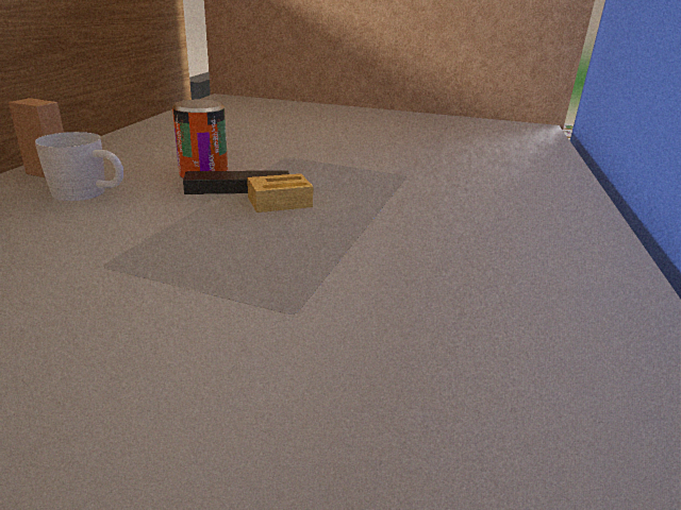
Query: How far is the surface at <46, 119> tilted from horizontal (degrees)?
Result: 90 degrees
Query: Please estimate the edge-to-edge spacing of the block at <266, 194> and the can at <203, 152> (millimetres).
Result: 83 millimeters
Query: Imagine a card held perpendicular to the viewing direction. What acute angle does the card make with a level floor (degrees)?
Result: 63 degrees
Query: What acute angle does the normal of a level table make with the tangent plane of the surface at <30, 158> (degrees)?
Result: 0 degrees
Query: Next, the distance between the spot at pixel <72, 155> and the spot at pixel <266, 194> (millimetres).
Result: 251 millimeters
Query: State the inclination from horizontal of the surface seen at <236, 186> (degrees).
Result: 90 degrees
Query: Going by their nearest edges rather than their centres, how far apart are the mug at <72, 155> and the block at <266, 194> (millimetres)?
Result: 161 millimeters
